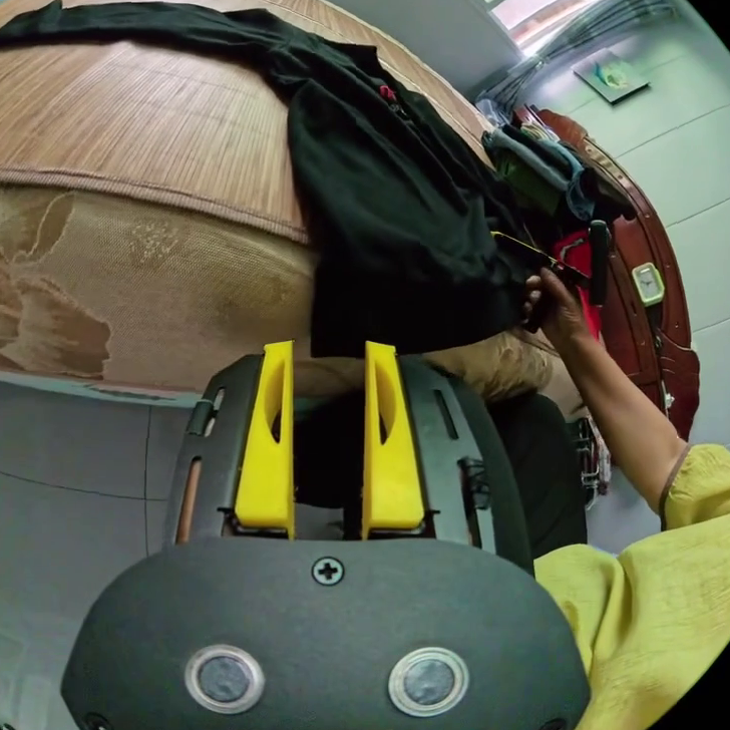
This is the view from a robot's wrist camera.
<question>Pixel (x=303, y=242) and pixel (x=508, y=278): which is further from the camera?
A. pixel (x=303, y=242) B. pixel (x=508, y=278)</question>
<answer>B.</answer>
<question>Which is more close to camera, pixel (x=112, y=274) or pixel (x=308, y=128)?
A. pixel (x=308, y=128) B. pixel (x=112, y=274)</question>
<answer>B.</answer>
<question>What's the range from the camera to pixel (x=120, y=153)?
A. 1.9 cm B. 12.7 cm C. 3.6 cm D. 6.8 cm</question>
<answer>B.</answer>
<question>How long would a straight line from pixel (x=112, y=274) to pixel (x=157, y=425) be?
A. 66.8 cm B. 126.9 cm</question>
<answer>A.</answer>
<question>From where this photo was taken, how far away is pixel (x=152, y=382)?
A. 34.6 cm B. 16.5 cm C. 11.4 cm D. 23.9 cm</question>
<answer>D.</answer>
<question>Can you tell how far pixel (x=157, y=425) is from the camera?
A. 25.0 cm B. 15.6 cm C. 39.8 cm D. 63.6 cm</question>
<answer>D.</answer>
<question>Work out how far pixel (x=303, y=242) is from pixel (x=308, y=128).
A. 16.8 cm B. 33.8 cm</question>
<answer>A.</answer>
